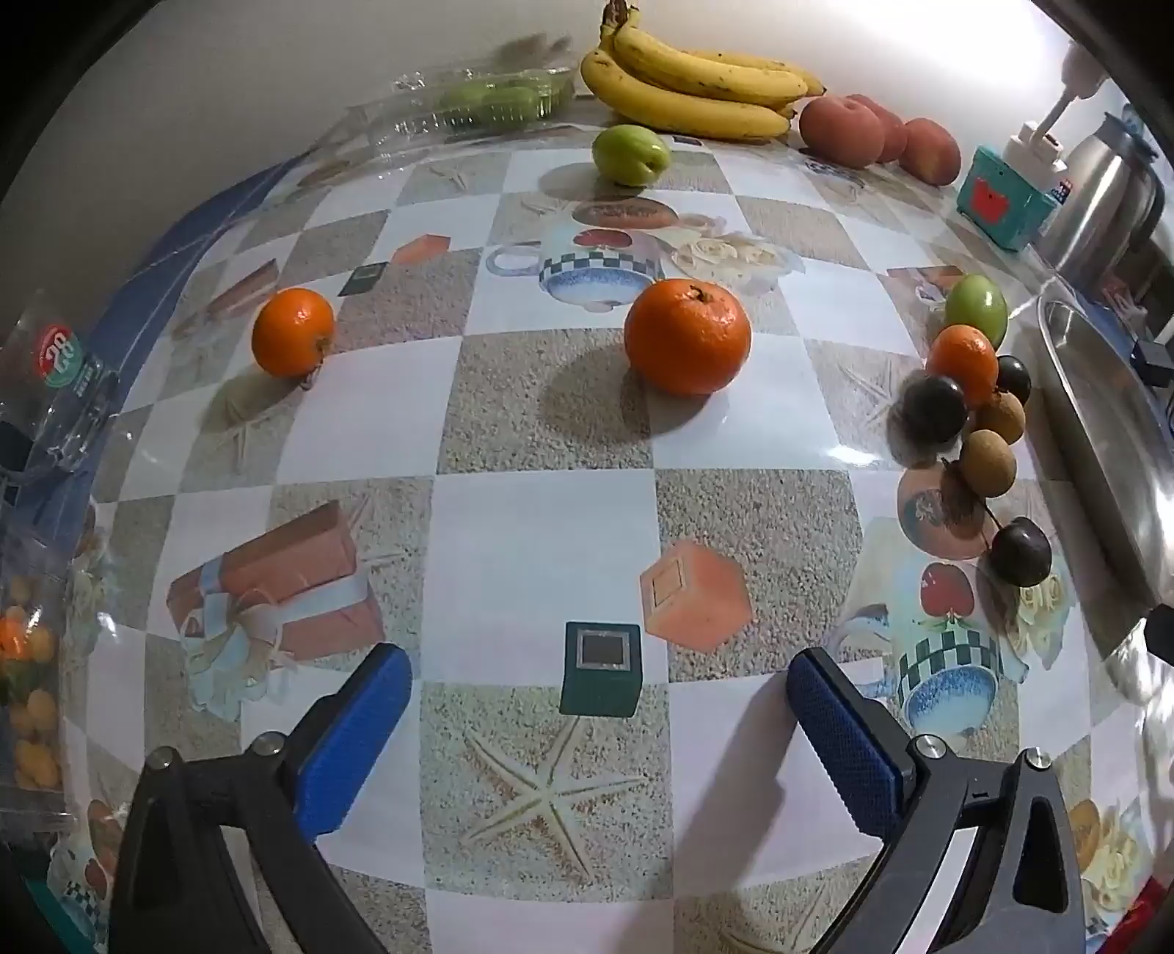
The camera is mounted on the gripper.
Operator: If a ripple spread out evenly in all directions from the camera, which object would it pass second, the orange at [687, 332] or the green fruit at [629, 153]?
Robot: the green fruit
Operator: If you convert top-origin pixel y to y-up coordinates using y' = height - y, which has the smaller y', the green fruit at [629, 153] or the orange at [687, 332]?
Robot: the orange
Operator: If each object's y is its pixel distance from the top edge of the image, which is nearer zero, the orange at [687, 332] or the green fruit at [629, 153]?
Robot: the green fruit
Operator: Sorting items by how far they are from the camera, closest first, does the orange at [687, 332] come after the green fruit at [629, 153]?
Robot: no
